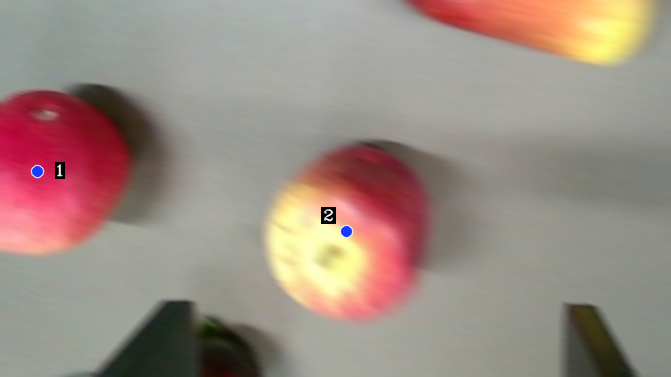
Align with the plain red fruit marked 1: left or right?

left

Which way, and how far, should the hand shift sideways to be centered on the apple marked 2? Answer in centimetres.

1.9 to the left

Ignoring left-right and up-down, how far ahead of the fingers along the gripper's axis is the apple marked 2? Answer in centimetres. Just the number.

9.0

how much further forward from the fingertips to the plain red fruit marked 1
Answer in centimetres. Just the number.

11.9

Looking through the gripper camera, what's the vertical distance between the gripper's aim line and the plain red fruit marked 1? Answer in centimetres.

2.0 up

